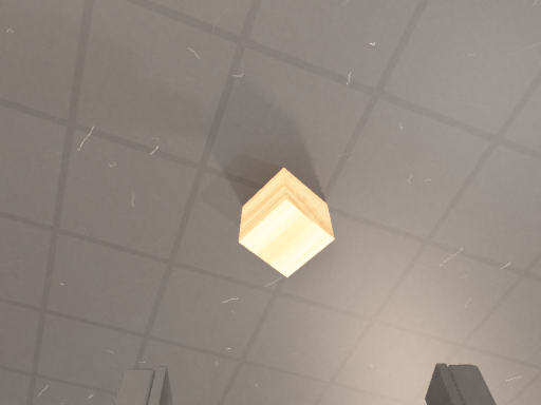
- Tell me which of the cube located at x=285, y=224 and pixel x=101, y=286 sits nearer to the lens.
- the cube located at x=285, y=224
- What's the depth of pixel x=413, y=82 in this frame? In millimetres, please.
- ~173 millimetres
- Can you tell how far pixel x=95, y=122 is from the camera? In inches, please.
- ~7.2 inches
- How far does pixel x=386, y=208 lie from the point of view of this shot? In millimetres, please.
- ~202 millimetres
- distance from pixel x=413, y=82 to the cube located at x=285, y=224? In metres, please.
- ~0.075 metres
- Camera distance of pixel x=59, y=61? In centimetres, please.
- ~16.9 centimetres
